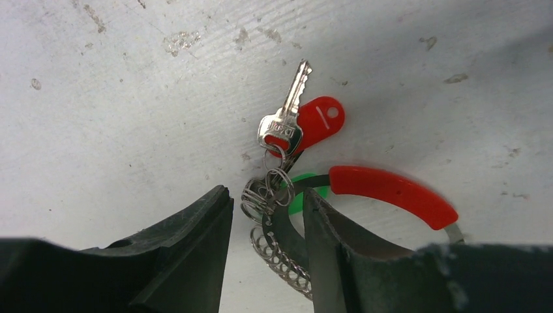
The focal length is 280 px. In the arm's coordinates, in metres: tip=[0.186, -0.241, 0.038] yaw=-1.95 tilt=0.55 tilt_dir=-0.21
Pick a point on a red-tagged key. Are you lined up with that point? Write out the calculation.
Red-tagged key: at (321, 117)
Spot straight below the gripper: (271, 174)
Gap right in the image: about 0.029 m
Gap up in the image: about 0.036 m
Image right, in the arm's axes = (cos(yaw), sin(yaw)) = (cos(-1.95), sin(-1.95)) = (-0.370, -0.929)
Image up, in the arm's axes = (-sin(yaw), cos(yaw)) = (0.929, -0.370)
Move = gap right * image right + gap up * image up = 0.029 * (-0.370, -0.929) + 0.036 * (0.929, -0.370) = (0.023, -0.040) m
Goal = tip + move = (0.186, -0.241) + (0.023, -0.040) = (0.209, -0.281) m
Distance to move = sqrt(0.023^2 + (-0.040)^2) = 0.046 m
Lined up (within 0.02 m)? 0.046 >= 0.02, so no
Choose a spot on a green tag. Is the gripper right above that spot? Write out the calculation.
Green tag: at (296, 205)
Spot straight below the gripper: (271, 174)
Gap right in the image: about 0.016 m
Gap up in the image: about -0.021 m
Image right, in the arm's axes = (cos(yaw), sin(yaw)) = (cos(-1.95), sin(-1.95)) = (-0.370, -0.929)
Image up, in the arm's axes = (-sin(yaw), cos(yaw)) = (0.929, -0.370)
Move = gap right * image right + gap up * image up = 0.016 * (-0.370, -0.929) + (-0.021) * (0.929, -0.370) = (-0.025, -0.007) m
Goal = tip + move = (0.186, -0.241) + (-0.025, -0.007) = (0.161, -0.248) m
Distance to move = sqrt((-0.025)^2 + (-0.007)^2) = 0.026 m
Lined up (within 0.02 m)? 0.026 >= 0.02, so no
